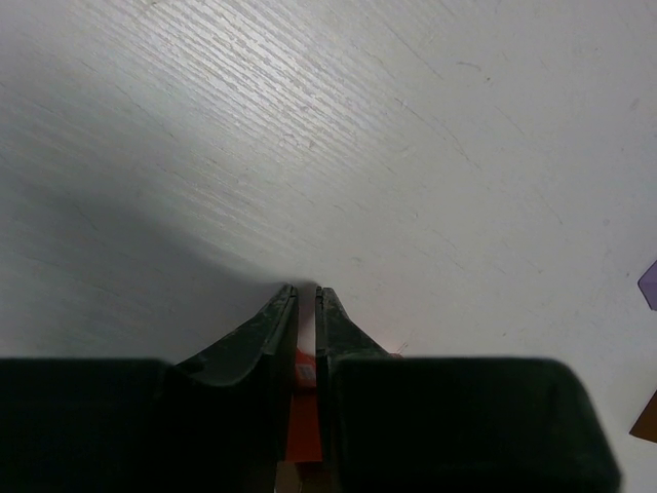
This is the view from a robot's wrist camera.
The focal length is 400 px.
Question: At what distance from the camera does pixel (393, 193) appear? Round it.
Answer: 0.15 m, roughly.

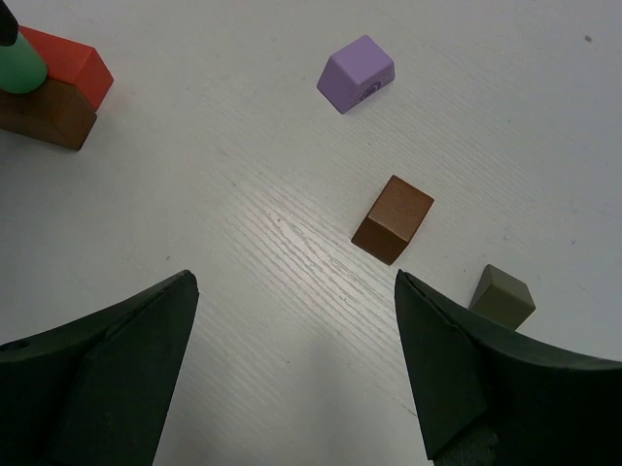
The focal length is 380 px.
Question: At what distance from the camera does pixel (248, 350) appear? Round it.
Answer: 0.22 m, roughly.

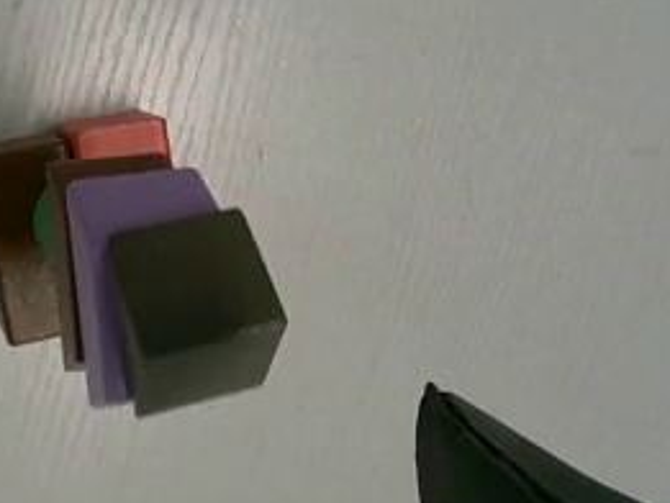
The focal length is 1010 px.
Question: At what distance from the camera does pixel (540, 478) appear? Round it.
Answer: 0.11 m, roughly.

